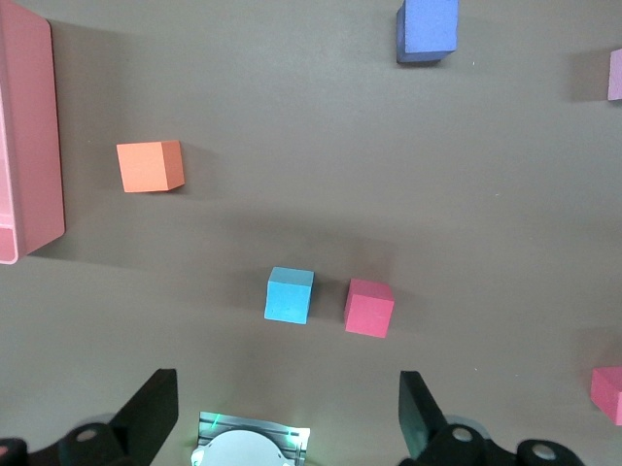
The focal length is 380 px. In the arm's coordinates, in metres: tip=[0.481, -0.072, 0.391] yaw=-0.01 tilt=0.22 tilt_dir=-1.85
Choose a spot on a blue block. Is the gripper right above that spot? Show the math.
Blue block: at (426, 21)
Spot straight below the gripper: (323, 197)
Offset right in the image ~ 0.122 m
Offset up in the image ~ 0.212 m
Image right, in the arm's axes = (cos(yaw), sin(yaw)) = (cos(-0.01), sin(-0.01)) = (1.000, -0.010)
Image up, in the arm's axes = (-sin(yaw), cos(yaw)) = (0.010, 1.000)
Move = offset right * image right + offset up * image up = 0.122 * (1.000, -0.010) + 0.212 * (0.010, 1.000) = (0.124, 0.211) m
Goal = tip + move = (0.481, -0.072) + (0.124, 0.211) = (0.605, 0.139) m
Distance to move = sqrt(0.124**2 + 0.211**2) = 0.245 m
Lined up (within 0.02 m)? 0.245 >= 0.02, so no
